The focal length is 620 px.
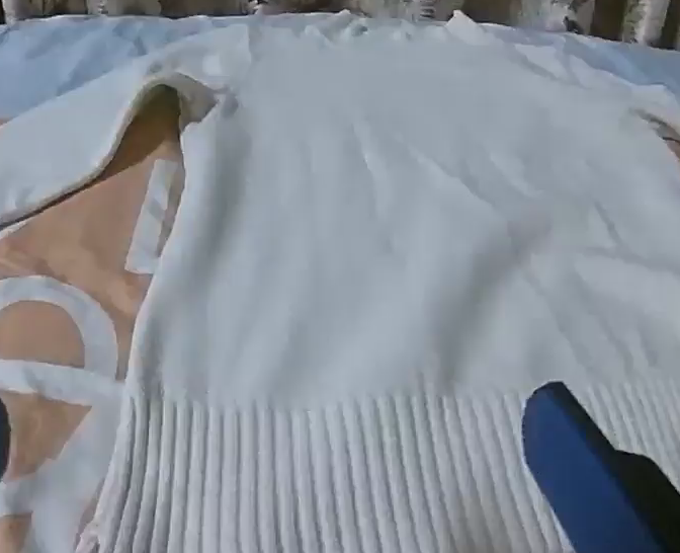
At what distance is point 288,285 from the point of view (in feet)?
1.062

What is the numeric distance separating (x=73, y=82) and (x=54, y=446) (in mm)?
374

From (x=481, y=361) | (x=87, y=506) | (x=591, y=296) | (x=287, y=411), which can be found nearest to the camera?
(x=87, y=506)

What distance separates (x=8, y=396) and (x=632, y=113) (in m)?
0.493

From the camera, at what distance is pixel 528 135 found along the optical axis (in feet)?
1.511

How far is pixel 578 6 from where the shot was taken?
0.765m

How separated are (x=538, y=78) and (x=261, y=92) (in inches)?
9.86

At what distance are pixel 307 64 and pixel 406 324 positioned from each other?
1.038ft

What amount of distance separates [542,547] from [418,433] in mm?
73

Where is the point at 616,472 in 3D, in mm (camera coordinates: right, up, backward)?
(43, -31, -86)

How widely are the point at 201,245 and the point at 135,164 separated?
115 millimetres

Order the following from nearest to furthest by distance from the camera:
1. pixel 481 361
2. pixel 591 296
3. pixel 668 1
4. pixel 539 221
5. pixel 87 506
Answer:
pixel 87 506, pixel 481 361, pixel 591 296, pixel 539 221, pixel 668 1

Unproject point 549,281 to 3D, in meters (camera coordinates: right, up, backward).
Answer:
(0.118, -0.004, -0.335)

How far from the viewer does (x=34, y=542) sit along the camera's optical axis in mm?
206

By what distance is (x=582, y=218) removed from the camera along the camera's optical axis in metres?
0.382

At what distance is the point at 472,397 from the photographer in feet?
0.900

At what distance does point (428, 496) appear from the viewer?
0.238 metres

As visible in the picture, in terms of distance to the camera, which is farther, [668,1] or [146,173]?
[668,1]

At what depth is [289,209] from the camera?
374 millimetres

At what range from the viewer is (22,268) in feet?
1.058

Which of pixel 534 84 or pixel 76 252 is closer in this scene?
pixel 76 252

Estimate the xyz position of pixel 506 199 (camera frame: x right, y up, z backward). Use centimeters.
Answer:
(10.9, 4.8, -39.3)

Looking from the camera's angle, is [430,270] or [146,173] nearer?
[430,270]
